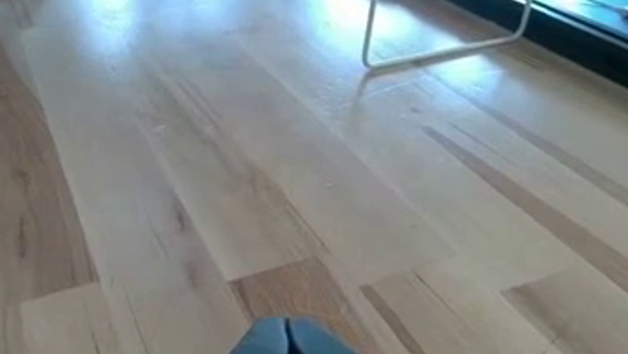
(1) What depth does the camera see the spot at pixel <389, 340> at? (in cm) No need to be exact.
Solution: about 20 centimeters
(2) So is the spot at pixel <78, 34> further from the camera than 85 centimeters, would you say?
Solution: no
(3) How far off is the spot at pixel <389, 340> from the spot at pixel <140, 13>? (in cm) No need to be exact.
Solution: about 34 centimeters
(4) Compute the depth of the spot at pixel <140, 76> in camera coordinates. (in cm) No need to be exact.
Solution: about 36 centimeters
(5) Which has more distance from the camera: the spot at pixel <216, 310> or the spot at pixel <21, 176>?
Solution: the spot at pixel <21, 176>
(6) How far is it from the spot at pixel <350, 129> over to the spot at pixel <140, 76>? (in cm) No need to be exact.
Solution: about 14 centimeters
